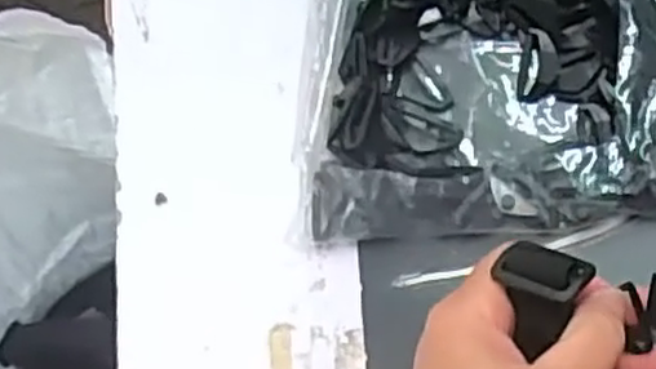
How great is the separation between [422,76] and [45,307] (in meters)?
0.458

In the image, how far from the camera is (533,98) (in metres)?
0.392

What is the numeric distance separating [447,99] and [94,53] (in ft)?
0.605

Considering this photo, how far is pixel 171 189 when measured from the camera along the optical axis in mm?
436

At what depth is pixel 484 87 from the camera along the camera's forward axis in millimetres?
402

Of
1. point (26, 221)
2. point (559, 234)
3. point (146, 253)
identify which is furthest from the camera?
point (26, 221)

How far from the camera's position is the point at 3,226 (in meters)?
0.681

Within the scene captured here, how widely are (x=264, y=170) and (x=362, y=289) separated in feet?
0.234

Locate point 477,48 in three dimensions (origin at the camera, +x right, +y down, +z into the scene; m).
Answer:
(0.066, -0.060, 0.405)

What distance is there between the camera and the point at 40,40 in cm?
51.2

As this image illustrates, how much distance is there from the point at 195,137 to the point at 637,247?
8.13 inches

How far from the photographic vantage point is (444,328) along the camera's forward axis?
0.311 meters

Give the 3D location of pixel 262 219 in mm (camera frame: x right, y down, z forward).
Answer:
(-28, 16, 419)

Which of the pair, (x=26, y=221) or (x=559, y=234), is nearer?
(x=559, y=234)

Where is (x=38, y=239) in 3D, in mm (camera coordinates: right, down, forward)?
(-205, 42, 712)

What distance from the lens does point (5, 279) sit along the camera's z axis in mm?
711

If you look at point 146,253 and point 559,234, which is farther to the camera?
point 146,253

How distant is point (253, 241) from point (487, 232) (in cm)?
10.5

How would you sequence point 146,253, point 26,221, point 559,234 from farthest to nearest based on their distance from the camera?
point 26,221 → point 146,253 → point 559,234

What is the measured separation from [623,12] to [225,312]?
0.216 metres

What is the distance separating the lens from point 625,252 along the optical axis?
1.207ft

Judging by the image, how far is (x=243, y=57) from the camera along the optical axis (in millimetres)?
439
